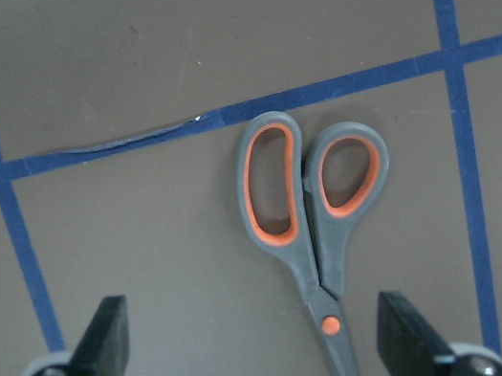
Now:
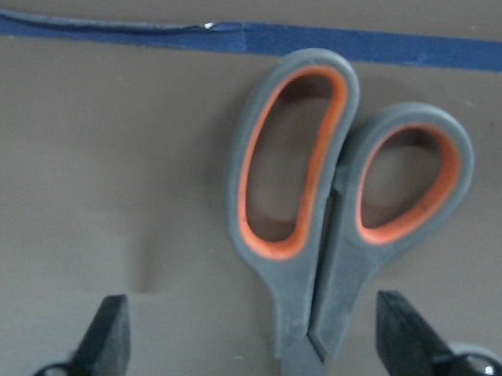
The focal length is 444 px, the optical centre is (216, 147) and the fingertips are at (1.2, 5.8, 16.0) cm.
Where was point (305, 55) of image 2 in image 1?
[260, 120]
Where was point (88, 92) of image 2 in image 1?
[139, 179]
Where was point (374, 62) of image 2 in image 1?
[306, 105]
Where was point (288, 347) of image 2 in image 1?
[310, 296]
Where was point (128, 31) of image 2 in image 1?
[151, 137]
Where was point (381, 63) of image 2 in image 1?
[310, 104]
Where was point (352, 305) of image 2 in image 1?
[341, 259]
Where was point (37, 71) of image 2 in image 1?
[105, 177]
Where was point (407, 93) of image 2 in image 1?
[333, 116]
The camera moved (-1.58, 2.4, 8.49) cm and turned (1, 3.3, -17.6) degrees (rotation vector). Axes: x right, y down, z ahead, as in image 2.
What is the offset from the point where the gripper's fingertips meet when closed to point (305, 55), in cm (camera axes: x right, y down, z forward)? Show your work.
In image 1: (260, 120)
Lens distortion: small
Without the rotation = (260, 120) rotated by (-1, -3.3, 17.6) degrees = (240, 138)
Disparity in y = 138 - 55 = 83 px
Pixels from centre = 138 - 147 = -9 px
Depth = (focal length * move down - pixels from centre * move ahead) / disparity = (444 * 2.4 - (-9) * 8.49) / 83 = (1065.6 - (-76.41)) / 83 = 1142.01 / 83 = 13.8 cm
Right of the camera = (x - centre x) * depth / focal length = (305 - 216) * 13.8 / 444 = 2.8 cm
Down from the camera = (y - centre y) * depth / focal length = (55 - 147) * 13.8 / 444 = -2.9 cm
From the fingertips = (right, down, depth) - fingertips = (2.8, -2.9, 13.8) - (1.2, 5.8, 16.0) = (1.6, -8.7, -2.2) cm
Would the fingertips close on that exact spot? no
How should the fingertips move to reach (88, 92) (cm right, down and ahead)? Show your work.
In image 1: (139, 179)
Lens distortion: small
Without the rotation = (139, 179) rotated by (-1, -3.3, 17.6) degrees = (105, 158)
Disparity in y = 158 - 92 = 66 px
Pixels from centre = 158 - 147 = 11 px
Depth = (focal length * move down - pixels from centre * move ahead) / disparity = (444 * 2.4 - 11 * 8.49) / 66 = (1065.6 - 93.39) / 66 = 972.21 / 66 = 14.7 cm
Right of the camera = (x - centre x) * depth / focal length = (88 - 216) * 14.7 / 444 = -4.2 cm
Down from the camera = (y - centre y) * depth / focal length = (92 - 147) * 14.7 / 444 = -1.8 cm
From the fingertips = (right, down, depth) - fingertips = (-4.2, -1.8, 14.7) - (1.2, 5.8, 16.0) = (-5.4, -7.6, -1.3) cm
Would the fingertips close on that exact spot? no
